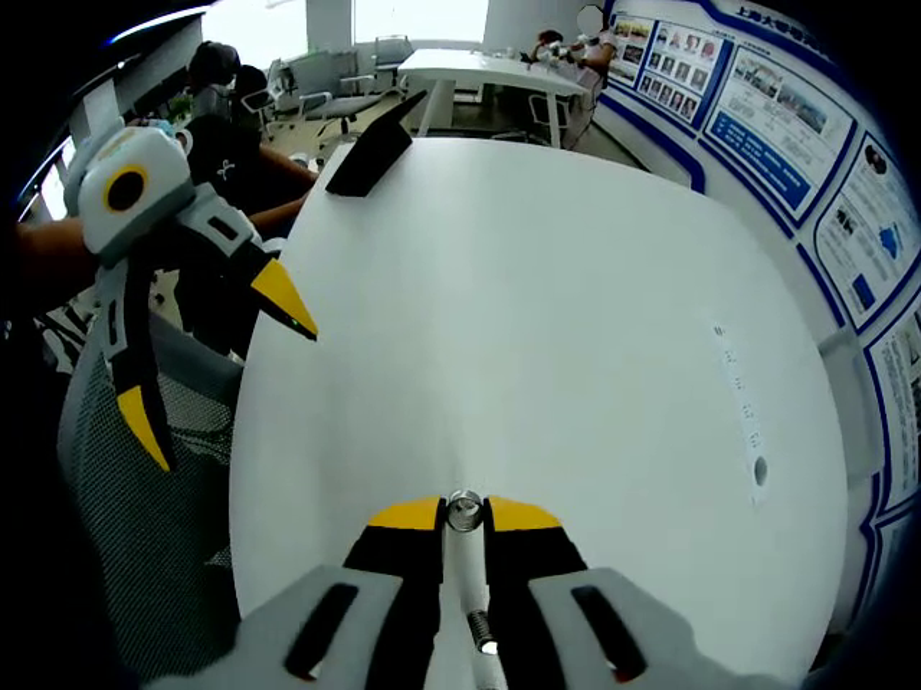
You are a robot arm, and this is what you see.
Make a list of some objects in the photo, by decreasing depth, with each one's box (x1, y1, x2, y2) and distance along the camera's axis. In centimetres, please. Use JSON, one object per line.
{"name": "black mesh chair", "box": [491, 89, 571, 147], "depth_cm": 163.5}
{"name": "black plastic object", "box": [327, 91, 427, 197], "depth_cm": 41.2}
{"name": "white table", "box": [230, 138, 846, 681], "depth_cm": 29.5}

